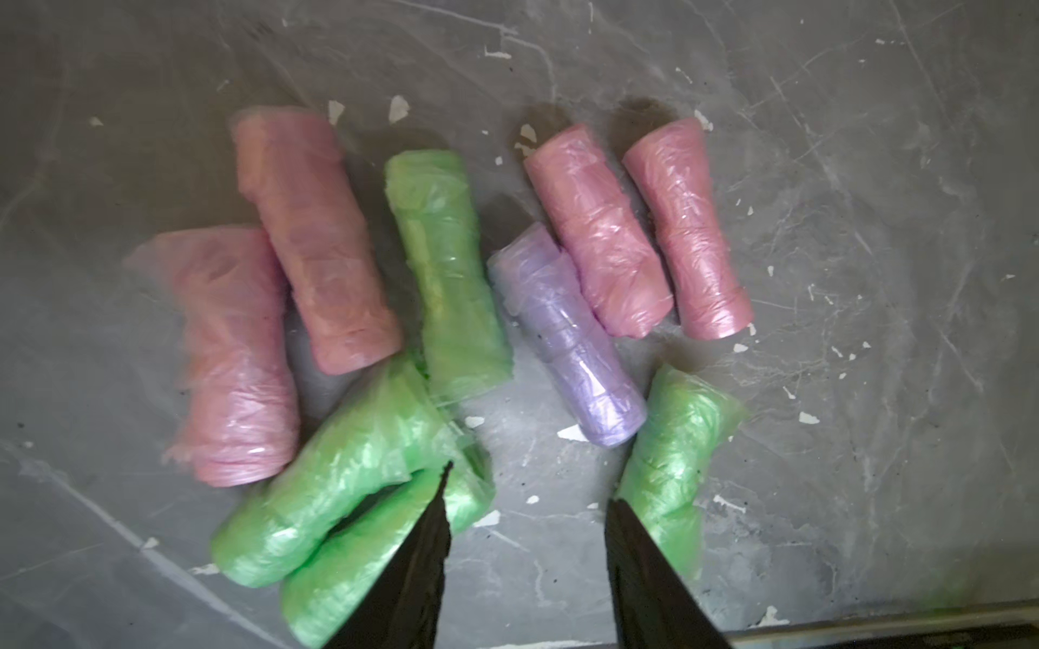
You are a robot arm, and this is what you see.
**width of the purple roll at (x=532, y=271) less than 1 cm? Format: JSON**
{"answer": false}

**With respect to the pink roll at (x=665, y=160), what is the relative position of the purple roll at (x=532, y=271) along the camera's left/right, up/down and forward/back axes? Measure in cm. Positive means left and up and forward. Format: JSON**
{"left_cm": 6.3, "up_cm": -5.0, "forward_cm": -0.7}

